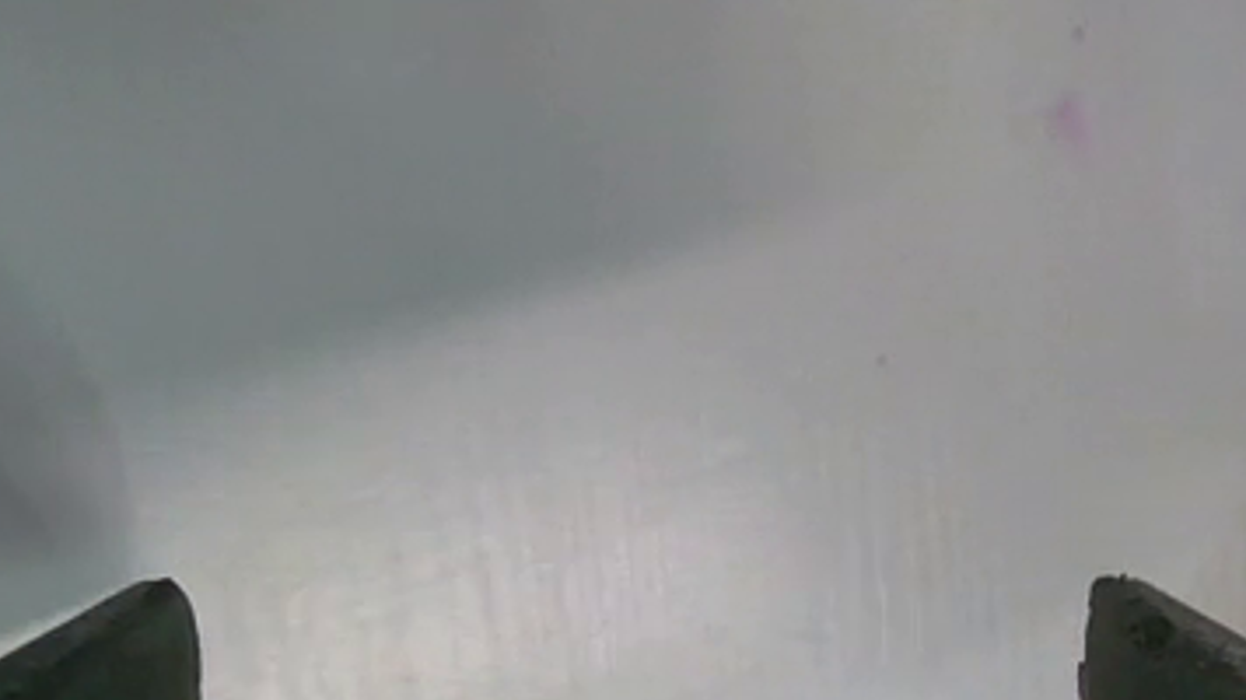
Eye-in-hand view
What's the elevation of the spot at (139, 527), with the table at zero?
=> 0.0 centimetres
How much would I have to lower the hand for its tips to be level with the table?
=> 3.5 centimetres
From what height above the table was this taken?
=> 15.3 centimetres
